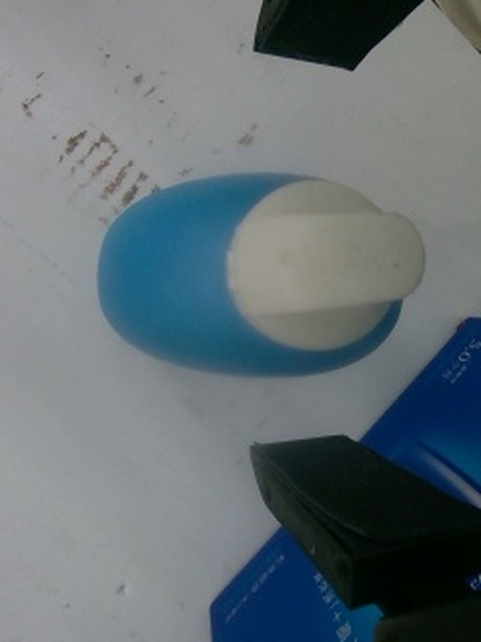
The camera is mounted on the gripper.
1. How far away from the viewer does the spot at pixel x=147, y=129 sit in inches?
around 10.2 inches
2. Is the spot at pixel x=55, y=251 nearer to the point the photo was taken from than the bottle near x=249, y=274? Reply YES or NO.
NO
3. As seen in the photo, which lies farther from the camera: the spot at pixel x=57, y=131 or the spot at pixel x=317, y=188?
the spot at pixel x=57, y=131
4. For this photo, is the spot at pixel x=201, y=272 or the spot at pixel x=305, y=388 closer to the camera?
the spot at pixel x=201, y=272
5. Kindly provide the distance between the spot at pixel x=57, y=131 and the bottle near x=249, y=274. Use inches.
around 9.0 inches
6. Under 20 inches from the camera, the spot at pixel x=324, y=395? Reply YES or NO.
YES
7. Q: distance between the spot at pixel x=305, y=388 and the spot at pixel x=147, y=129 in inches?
around 7.4 inches
